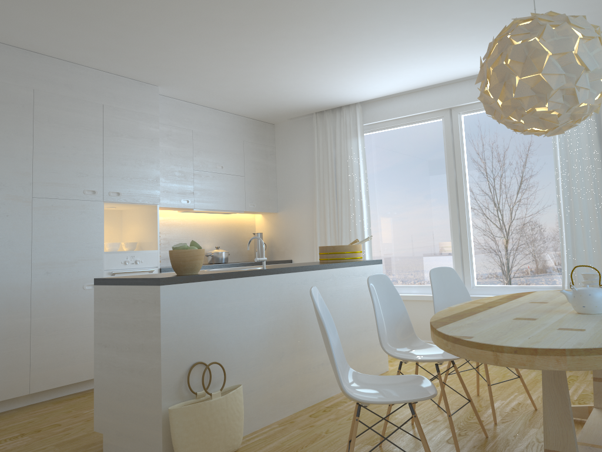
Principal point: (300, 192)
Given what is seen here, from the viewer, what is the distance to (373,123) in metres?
5.94

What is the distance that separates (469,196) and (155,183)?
311cm

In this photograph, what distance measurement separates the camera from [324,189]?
615 centimetres

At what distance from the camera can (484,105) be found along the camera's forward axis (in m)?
2.78

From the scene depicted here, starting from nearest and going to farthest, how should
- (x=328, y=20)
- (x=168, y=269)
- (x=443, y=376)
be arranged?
1. (x=328, y=20)
2. (x=443, y=376)
3. (x=168, y=269)

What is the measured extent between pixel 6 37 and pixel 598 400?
15.0ft

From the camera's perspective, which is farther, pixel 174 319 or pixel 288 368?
pixel 288 368

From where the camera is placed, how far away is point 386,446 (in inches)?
109

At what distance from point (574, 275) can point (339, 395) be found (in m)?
2.34

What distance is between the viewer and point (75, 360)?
4.12 meters

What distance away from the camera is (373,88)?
5.43 m

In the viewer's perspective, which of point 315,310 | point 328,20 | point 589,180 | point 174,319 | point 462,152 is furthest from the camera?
point 462,152

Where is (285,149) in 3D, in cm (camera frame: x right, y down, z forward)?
(-20, -55, 664)

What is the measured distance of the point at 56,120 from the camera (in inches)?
165

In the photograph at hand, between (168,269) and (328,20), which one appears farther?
(168,269)

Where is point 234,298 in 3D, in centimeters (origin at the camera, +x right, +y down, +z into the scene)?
(-39, 62, 308)

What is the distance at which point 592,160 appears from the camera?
14.7 feet

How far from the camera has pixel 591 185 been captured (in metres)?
4.46

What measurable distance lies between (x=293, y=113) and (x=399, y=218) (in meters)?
1.80

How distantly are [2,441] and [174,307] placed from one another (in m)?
1.49

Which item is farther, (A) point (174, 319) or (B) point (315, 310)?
(A) point (174, 319)

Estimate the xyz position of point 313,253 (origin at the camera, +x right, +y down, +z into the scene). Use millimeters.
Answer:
(146, 734, 6284)

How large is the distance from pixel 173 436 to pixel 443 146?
400 cm
